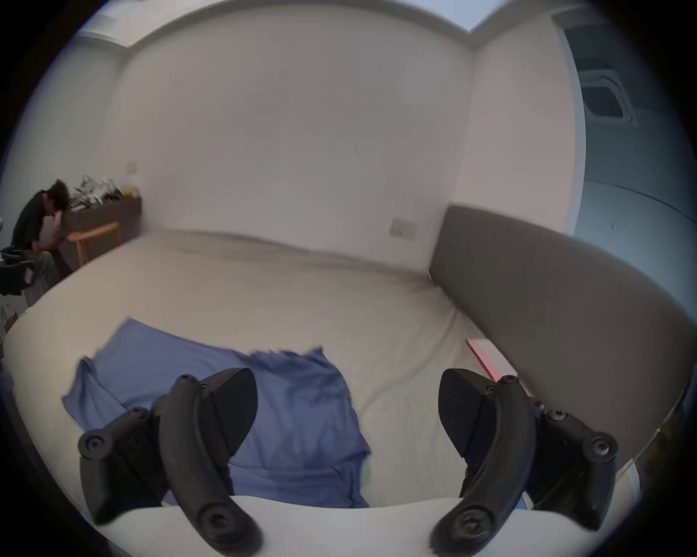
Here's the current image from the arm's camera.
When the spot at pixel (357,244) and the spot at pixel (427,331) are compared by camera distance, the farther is the spot at pixel (357,244).
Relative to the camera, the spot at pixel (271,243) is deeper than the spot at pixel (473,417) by 1.178 m.
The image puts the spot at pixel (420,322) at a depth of 0.767 m.
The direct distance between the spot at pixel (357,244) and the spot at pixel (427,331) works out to 0.753 m.
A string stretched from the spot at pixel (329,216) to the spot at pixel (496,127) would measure 1.162 m.
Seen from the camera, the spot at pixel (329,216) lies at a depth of 1.215 m.
